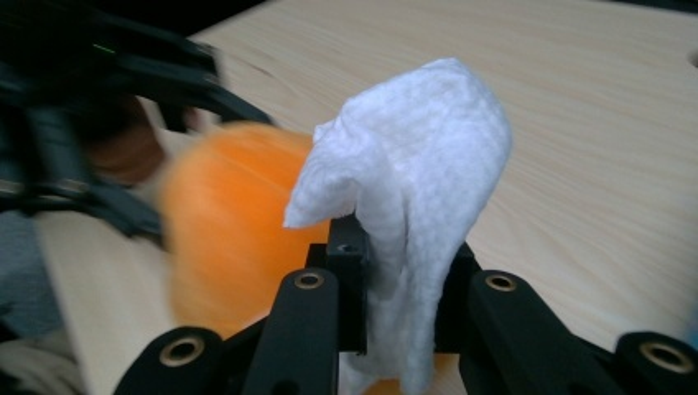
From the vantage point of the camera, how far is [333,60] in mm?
409

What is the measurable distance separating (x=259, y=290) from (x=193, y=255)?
0.036 meters

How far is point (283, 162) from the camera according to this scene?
0.122 meters

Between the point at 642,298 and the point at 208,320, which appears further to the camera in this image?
the point at 642,298

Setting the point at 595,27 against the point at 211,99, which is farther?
the point at 595,27

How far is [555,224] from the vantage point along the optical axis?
8.97 inches

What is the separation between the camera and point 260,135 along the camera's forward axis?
138mm

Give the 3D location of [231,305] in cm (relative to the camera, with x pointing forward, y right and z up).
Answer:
(9.8, -3.2, -3.0)

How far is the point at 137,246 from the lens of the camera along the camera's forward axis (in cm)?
26.6

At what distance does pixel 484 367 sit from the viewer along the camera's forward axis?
61 millimetres

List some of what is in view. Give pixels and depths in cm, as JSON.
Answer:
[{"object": "blurred orange ball", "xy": [223, 223], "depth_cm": 10.3}, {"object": "wipe", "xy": [412, 181], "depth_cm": 8.2}]

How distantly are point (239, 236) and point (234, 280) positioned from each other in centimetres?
1.2

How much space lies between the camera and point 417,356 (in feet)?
0.256

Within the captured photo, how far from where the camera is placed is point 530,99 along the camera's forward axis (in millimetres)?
313

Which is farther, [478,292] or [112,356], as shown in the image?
[112,356]

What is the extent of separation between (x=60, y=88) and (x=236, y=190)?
0.380ft

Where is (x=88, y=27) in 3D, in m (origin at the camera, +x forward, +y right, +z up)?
(0.161, -0.118, 0.077)
